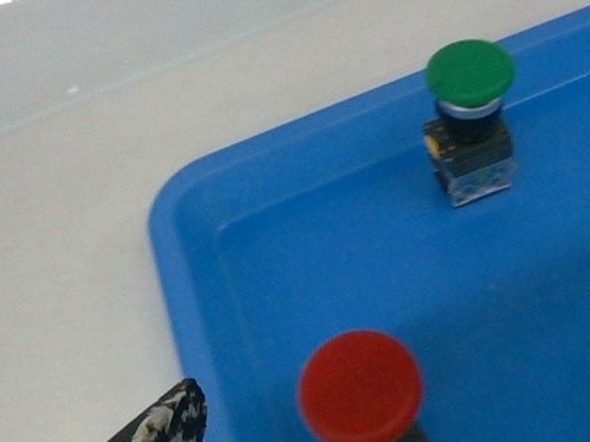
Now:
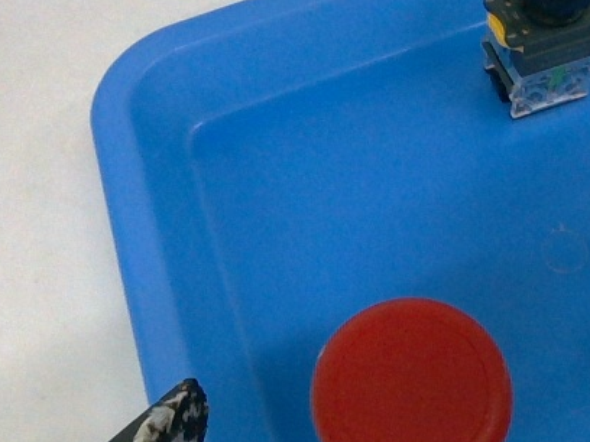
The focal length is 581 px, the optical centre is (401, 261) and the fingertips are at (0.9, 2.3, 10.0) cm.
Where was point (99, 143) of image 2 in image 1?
[154, 242]
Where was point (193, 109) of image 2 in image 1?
[219, 214]
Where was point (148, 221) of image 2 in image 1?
[191, 296]
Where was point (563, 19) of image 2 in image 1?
[477, 138]
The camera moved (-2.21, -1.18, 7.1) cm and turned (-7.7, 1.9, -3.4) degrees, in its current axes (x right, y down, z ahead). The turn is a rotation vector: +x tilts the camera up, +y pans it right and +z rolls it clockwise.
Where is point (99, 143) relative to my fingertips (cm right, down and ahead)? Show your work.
Match in image 1: (154, 242)
Lens distortion: small
With the camera's turn undone = (154, 242) rotated by (7.7, -1.9, 3.4) degrees = (131, 146)
Parallax in x = 131 - 99 = 32 px
Pixels from centre = 131 - 401 = -270 px
Depth = (focal length · move right - pixels from centre · move ahead) / parallax = (581 · (-2.21) - (-270) · 7.1) / 32 = (-1284.01 - (-1917)) / 32 = 632.99 / 32 = 19.8 cm
Right of the camera = (x - centre x) · depth / focal length = (99 - 401) · 19.8 / 581 = -10.3 cm
Down from the camera = (y - centre y) · depth / focal length = (143 - 261) · 19.8 / 581 = -4.0 cm
From the fingertips = (right, down, depth) - fingertips = (-10.3, -4.0, 19.8) - (0.9, 2.3, 10.0) = (-11.2, -6.3, 9.8) cm
Would closing now pinch that exact spot? no
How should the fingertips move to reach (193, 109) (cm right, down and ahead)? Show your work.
Match in image 1: (219, 214)
Lens distortion: small, but the shift is too small to rely on once the turn is undone
Depth by eye ≈ 22.7 cm
Right of the camera = (x - centre x) · depth / focal length = (193 - 401) · 22.7 / 581 = -8.1 cm
Down from the camera = (y - centre y) · depth / focal length = (109 - 261) · 22.7 / 581 = -5.9 cm
From the fingertips = (right, down, depth) - fingertips = (-8.1, -5.9, 22.7) - (0.9, 2.3, 10.0) = (-9.0, -8.2, 12.7) cm
Would closing now pinch that exact spot? no
